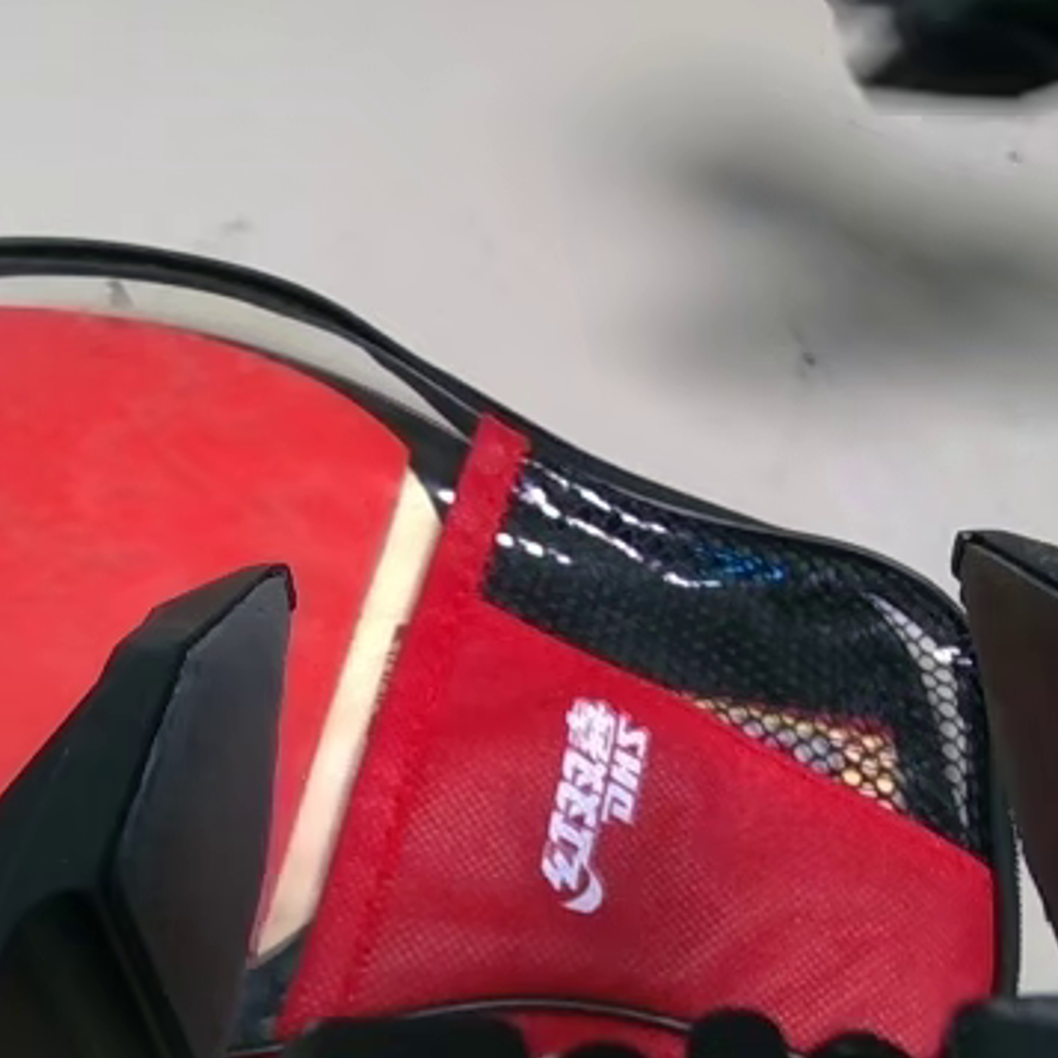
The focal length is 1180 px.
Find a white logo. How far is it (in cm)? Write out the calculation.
Pixel: (591, 786)
Edges: (555, 800), (633, 814)
Span in the image = √((633 − 555)² + (814 − 800)²) = 79 px
True span ≈ 1.5 cm
Depth = focal length × true span / span in the image = 1180 × 1.5 / 79 = 22.4 cm
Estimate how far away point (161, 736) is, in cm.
8.9
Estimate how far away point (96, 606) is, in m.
0.224
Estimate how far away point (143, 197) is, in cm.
33.5
